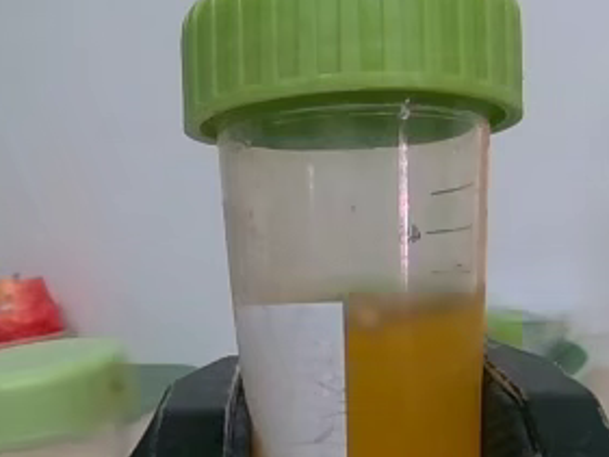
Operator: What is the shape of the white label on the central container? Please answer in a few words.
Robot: It appears rectangular.
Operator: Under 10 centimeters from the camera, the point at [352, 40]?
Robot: yes
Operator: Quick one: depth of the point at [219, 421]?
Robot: approx. 7.5 centimeters
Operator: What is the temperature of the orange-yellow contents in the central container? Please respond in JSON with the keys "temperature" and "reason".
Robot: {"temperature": null, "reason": "The temperature cannot be determined from a photo."}
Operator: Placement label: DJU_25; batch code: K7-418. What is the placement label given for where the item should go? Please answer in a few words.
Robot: The label is DJU_25.
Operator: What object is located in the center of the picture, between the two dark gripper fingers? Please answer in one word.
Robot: Container
